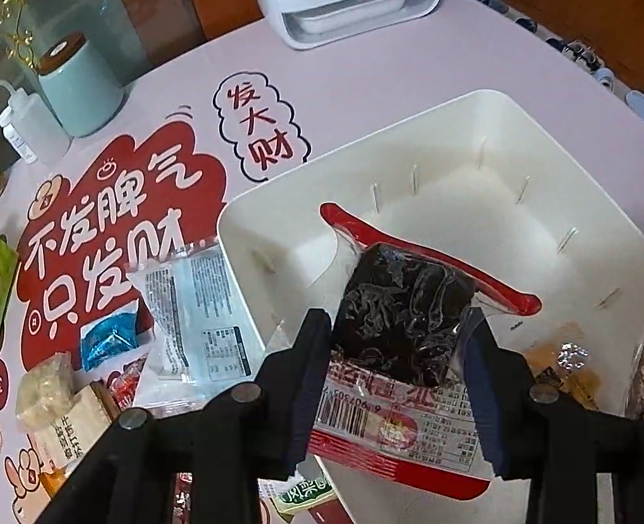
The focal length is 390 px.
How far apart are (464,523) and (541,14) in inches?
86.36

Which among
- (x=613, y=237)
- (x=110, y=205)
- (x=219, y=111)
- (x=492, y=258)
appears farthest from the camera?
(x=219, y=111)

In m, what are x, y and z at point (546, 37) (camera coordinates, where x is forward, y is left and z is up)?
(1.465, -1.094, 1.117)

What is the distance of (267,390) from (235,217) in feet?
0.647

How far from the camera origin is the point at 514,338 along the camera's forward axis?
0.779ft

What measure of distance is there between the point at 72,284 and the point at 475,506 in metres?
0.435

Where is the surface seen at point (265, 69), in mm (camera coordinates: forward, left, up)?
(476, 84, 254)

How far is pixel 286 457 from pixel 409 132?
25.7 cm

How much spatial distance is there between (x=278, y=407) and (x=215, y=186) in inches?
13.55

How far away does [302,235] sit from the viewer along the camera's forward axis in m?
0.321

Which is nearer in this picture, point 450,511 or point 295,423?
point 295,423

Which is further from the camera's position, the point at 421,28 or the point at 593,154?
the point at 421,28

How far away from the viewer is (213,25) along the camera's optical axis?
1.820 ft

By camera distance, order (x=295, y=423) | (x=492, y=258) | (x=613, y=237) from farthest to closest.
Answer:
1. (x=492, y=258)
2. (x=613, y=237)
3. (x=295, y=423)

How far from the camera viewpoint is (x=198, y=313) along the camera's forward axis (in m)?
0.293

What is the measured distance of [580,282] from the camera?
0.877ft

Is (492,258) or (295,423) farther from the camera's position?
(492,258)

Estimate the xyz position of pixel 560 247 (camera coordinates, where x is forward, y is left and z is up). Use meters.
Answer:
(0.280, -0.196, 0.008)

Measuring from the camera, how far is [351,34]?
1.555ft

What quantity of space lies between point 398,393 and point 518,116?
24.7 centimetres

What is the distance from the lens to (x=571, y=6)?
1.278m

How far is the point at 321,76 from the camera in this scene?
1.464ft

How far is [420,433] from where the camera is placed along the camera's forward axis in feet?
0.372
